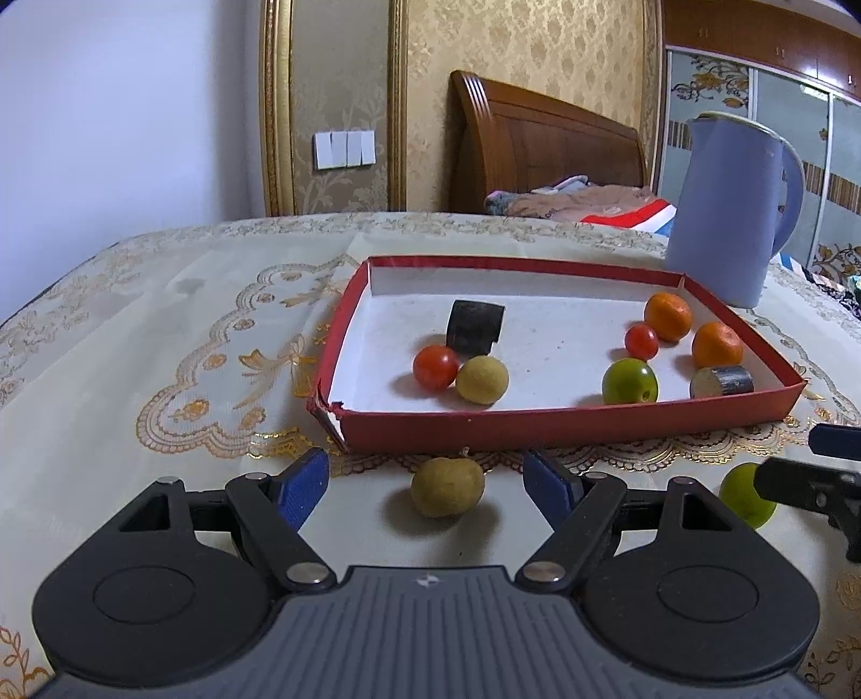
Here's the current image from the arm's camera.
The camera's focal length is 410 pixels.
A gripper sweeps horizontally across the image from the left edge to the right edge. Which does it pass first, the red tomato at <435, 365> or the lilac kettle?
the red tomato
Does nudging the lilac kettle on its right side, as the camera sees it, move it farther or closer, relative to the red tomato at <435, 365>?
closer
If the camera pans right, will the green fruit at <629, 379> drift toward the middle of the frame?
yes
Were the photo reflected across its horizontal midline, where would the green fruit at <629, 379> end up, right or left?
right
